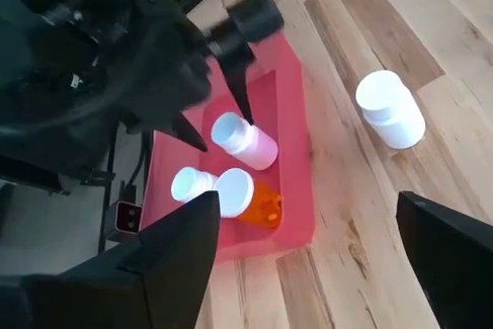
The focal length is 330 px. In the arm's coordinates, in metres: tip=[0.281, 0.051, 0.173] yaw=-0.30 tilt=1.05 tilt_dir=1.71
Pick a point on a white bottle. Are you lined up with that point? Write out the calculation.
White bottle: at (392, 114)
Spot straight below the gripper: (447, 279)
Gap right in the picture ≈ 0.000 m
Gap up in the picture ≈ 0.110 m
Picture right, in the arm's axes = (cos(yaw), sin(yaw)) = (cos(-0.30), sin(-0.30)) = (0.955, -0.296)
Picture up, in the arm's axes = (-sin(yaw), cos(yaw)) = (0.296, 0.955)
Move = gap right · picture right + gap up · picture up = 0.000 · (0.955, -0.296) + 0.110 · (0.296, 0.955) = (0.033, 0.105) m
New position = tip + move = (0.281, 0.051) + (0.033, 0.105) = (0.314, 0.156) m
Distance to move = √(0.033² + 0.105²) = 0.110 m
Lined up (within 0.02 m)? 0.110 ≥ 0.02, so no
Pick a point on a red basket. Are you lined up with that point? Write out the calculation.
Red basket: at (283, 84)
Spot straight below the gripper: (447, 279)
Gap right in the picture ≈ -0.097 m
Gap up in the picture ≈ 0.189 m
Picture right, in the arm's axes = (cos(yaw), sin(yaw)) = (cos(-0.30), sin(-0.30)) = (0.955, -0.296)
Picture up, in the arm's axes = (-sin(yaw), cos(yaw)) = (0.296, 0.955)
Move = gap right · picture right + gap up · picture up = -0.097 · (0.955, -0.296) + 0.189 · (0.296, 0.955) = (-0.037, 0.209) m
New position = tip + move = (0.281, 0.051) + (-0.037, 0.209) = (0.244, 0.260) m
Distance to move = √((-0.037)² + 0.209²) = 0.212 m
Lined up (within 0.02 m)? 0.212 ≥ 0.02, so no
